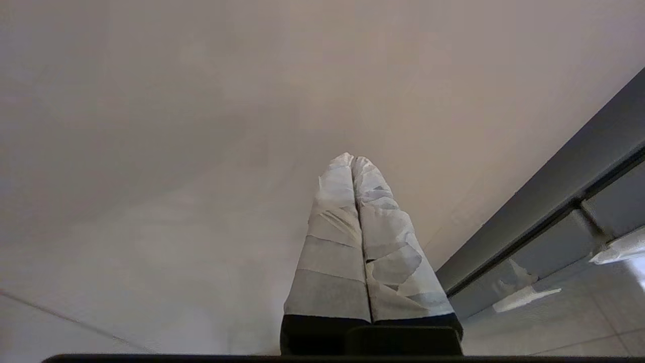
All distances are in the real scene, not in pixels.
Determine the distance from pixel (480, 288) to pixel (510, 245). Tell me briefly. The distance of pixel (480, 288) from pixel (510, 245) is about 10.7 centimetres.
What is the depth value of pixel (480, 288)? Tell me briefly. Pixel (480, 288) is at a depth of 48.3 centimetres.
So how far away from us is pixel (510, 245) in this picture? Tell me briefly. Along the camera's viewing axis, pixel (510, 245) is 40.8 centimetres out.
